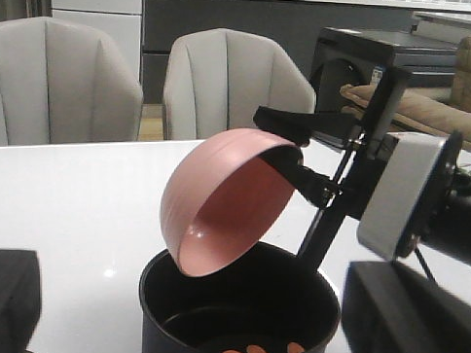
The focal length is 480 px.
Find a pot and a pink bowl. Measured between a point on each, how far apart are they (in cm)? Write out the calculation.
Pot: at (266, 303), depth ≈ 47.8 cm
Pink bowl: at (222, 198), depth ≈ 42.2 cm
Difference across the image ≈ 11.7 cm
Depth difference = 47.8 − 42.2 = 5.6 cm
Total distance = √(difference across the image² + depth difference²) = √(11.7² + 5.6²) = 13.0 cm
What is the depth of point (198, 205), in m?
0.313
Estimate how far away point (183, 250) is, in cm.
39.3
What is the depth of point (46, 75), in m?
1.338
